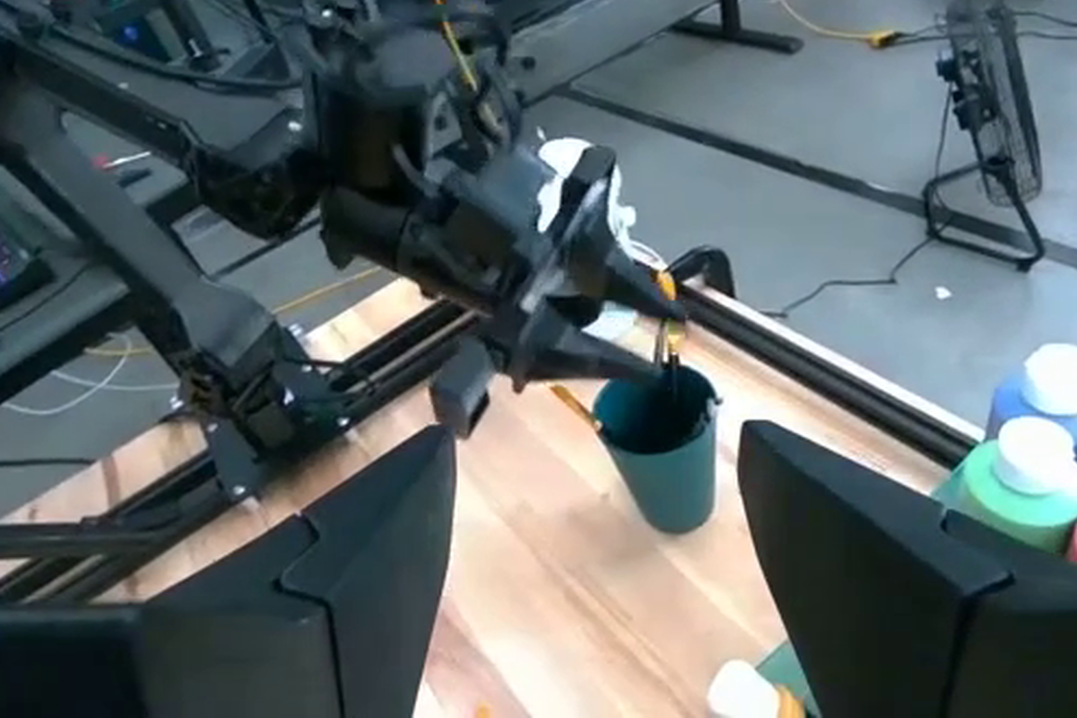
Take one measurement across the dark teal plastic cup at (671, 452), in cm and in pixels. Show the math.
True span: about 6.4 cm
Edges: (615, 463), (715, 444)
Apparent span = sqrt((715 - 615)^2 + (463 - 444)^2) = 102 px
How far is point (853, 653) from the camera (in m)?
0.07
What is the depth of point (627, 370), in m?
0.37
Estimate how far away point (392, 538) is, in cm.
7.3
